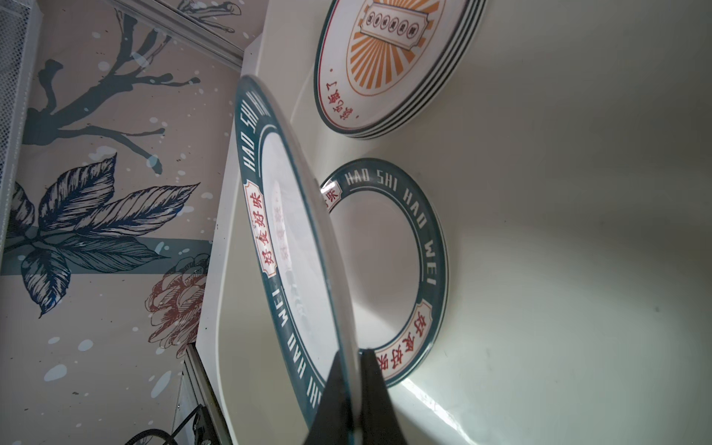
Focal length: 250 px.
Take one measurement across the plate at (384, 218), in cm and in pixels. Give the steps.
True size ≈ 15.1 cm
Opposite edges: (368, 158), (418, 363)
Size in the image = √((418 − 368)² + (363 − 158)²) = 211 px
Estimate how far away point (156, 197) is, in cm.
59.8
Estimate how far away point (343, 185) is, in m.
0.251
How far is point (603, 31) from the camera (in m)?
0.132
